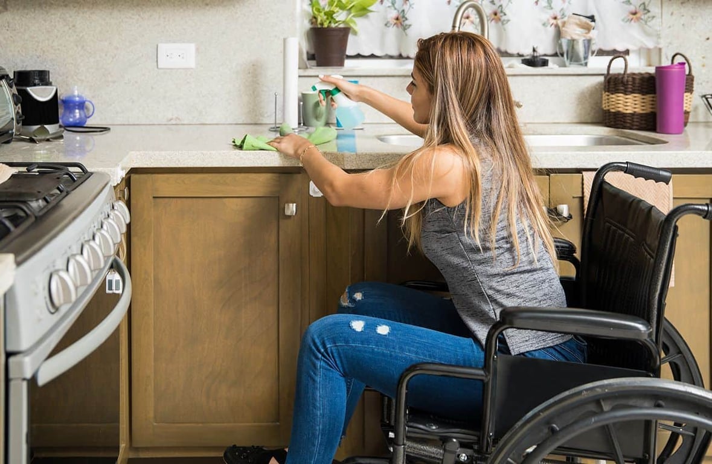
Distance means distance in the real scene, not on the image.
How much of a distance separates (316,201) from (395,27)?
1.00 metres

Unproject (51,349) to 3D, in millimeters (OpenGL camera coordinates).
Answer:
(-364, -140, -1041)

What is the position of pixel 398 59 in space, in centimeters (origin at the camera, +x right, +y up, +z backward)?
(15, 59, -297)

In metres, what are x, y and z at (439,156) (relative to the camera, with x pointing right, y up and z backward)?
(0.16, 0.15, -1.68)

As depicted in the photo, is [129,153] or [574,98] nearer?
[129,153]

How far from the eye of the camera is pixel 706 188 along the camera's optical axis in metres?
2.11

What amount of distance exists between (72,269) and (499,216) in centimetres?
88

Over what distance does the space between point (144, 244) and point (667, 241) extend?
4.23 feet

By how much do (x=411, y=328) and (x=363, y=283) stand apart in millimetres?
353

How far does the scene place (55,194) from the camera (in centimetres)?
139

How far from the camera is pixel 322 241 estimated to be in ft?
7.23

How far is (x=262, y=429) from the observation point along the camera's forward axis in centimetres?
229

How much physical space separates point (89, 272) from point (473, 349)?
2.61ft

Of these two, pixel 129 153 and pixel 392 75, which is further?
pixel 392 75

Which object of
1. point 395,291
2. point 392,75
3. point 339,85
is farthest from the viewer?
point 392,75

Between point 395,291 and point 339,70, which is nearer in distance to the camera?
point 395,291

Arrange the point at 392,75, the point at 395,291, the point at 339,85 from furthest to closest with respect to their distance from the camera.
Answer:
1. the point at 392,75
2. the point at 339,85
3. the point at 395,291

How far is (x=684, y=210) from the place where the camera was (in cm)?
144

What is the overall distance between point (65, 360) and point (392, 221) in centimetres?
119

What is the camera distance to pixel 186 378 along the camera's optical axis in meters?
2.26

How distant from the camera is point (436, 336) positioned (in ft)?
5.47

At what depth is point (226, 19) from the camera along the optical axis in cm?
273

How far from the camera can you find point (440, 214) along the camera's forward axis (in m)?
1.74
